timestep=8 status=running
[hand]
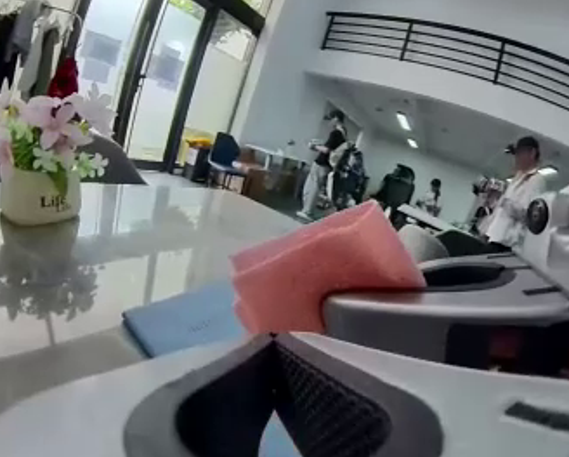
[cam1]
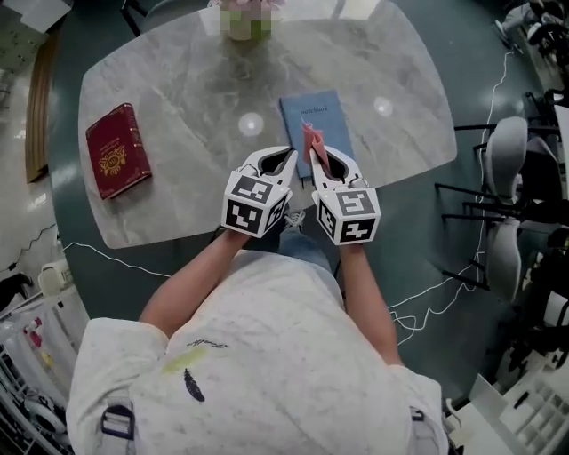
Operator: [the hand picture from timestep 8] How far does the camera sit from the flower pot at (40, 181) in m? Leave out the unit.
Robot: 0.26
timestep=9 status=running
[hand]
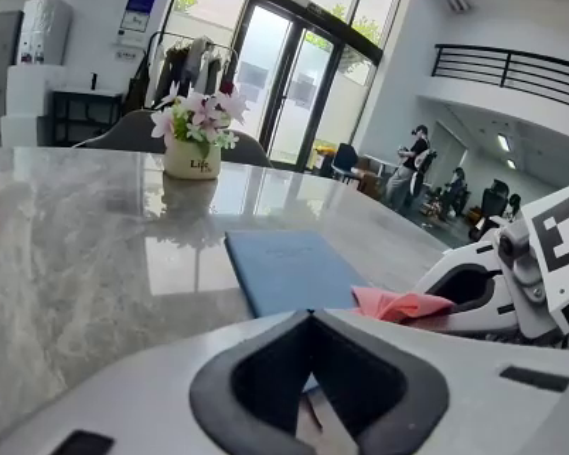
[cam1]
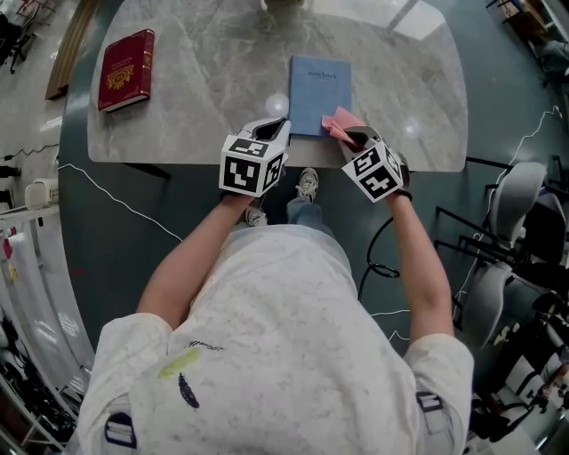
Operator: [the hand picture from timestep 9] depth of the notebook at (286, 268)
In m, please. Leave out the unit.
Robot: 0.26
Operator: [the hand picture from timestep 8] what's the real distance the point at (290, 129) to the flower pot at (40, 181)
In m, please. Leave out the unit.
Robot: 4.63
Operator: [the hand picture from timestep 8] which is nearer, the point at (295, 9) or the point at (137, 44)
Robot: point at (137, 44)
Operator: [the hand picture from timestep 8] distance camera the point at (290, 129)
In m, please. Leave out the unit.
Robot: 4.54
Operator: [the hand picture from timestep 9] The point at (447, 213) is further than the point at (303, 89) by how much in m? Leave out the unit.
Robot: 1.36
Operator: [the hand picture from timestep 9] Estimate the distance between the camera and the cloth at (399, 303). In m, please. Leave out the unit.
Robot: 0.16
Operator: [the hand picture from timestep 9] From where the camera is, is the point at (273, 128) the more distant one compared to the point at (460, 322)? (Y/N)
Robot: Y
